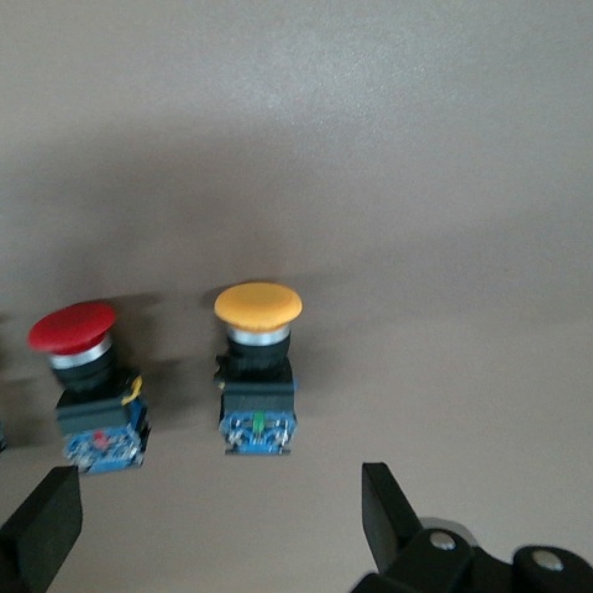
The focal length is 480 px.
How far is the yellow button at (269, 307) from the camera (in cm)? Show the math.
True span ≈ 3.9 cm
Opposite edges: (214, 307), (302, 307)
Span in pixels = 302 − 214 = 88 px
Depth = focal length × true span / span in pixels = 480 × 3.9 / 88 = 21.3 cm
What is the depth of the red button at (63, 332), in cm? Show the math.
True span ≈ 3.9 cm
Opposite edges: (29, 344), (115, 315)
Span in pixels = √((115 − 29)² + (344 − 315)²) = 91 px
Depth = focal length × true span / span in pixels = 480 × 3.9 / 91 = 20.6 cm
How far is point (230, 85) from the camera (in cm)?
20.1
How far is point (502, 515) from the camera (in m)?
0.28
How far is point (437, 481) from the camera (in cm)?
27.5
